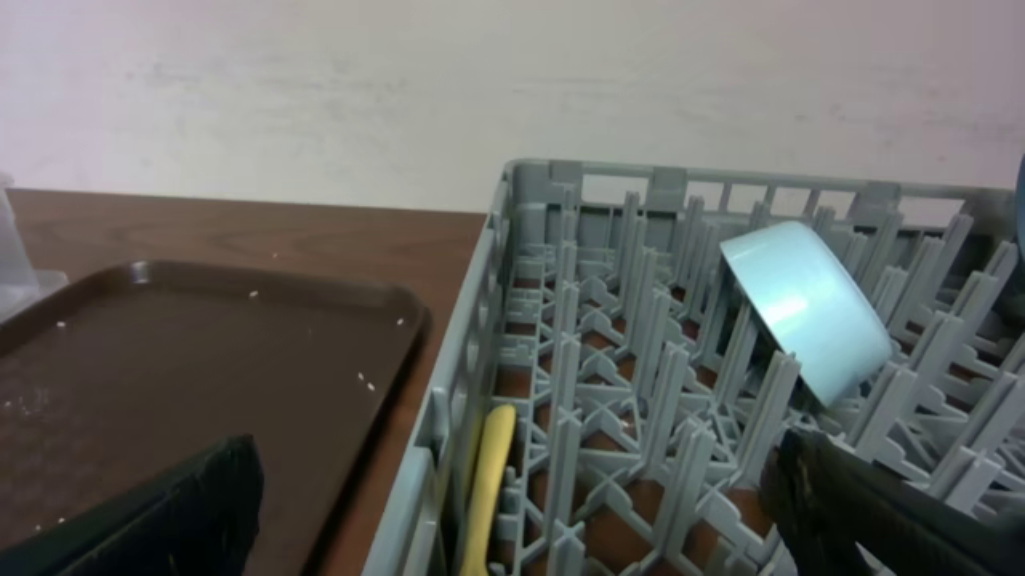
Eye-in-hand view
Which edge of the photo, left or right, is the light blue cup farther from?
left

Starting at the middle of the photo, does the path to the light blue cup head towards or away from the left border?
away from

